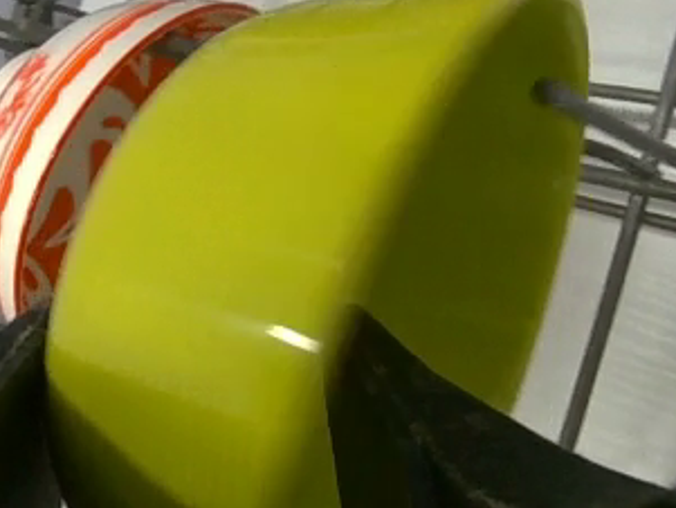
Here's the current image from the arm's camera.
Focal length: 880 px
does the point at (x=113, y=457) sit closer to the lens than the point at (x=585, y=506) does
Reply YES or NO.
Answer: NO
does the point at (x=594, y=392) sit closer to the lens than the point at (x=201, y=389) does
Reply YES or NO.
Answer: NO
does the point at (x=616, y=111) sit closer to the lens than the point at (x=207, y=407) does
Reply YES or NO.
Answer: NO
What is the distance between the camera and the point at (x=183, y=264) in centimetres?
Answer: approx. 11.0 cm
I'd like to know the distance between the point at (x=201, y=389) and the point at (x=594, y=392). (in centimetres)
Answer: approx. 16.8 cm
